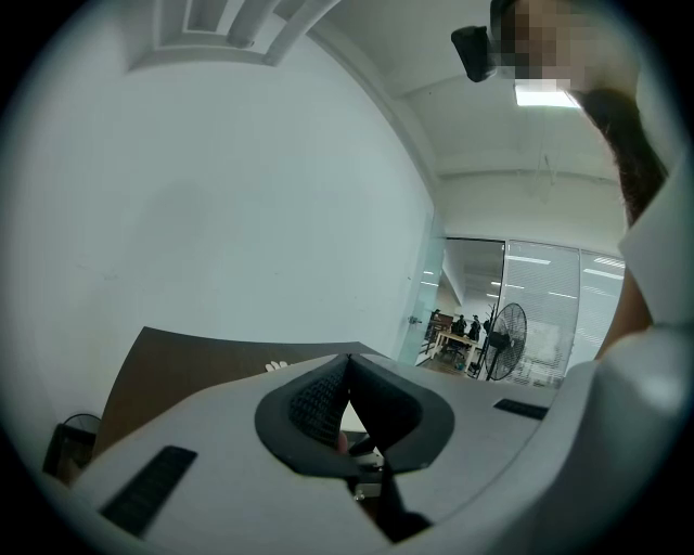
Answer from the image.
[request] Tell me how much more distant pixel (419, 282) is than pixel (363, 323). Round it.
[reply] Approx. 0.8 m.
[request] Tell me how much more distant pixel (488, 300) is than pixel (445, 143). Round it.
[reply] Approx. 1.3 m.
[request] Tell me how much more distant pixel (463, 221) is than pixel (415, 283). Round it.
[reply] Approx. 0.5 m.
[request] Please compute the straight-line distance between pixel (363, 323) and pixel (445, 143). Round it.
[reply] Approx. 3.1 m.
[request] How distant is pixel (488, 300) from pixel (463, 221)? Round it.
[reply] Approx. 2.3 m.
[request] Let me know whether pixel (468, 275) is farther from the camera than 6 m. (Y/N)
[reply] N.
